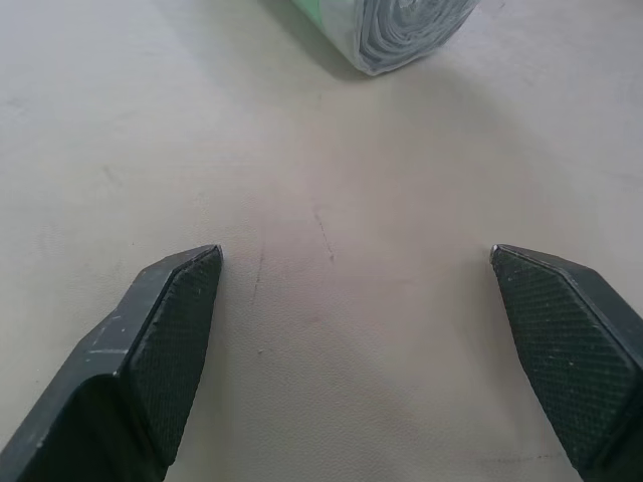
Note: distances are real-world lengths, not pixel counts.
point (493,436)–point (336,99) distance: 101 mm
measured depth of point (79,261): 100 mm
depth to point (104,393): 56 mm
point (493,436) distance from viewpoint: 88 mm
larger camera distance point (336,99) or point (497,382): point (336,99)
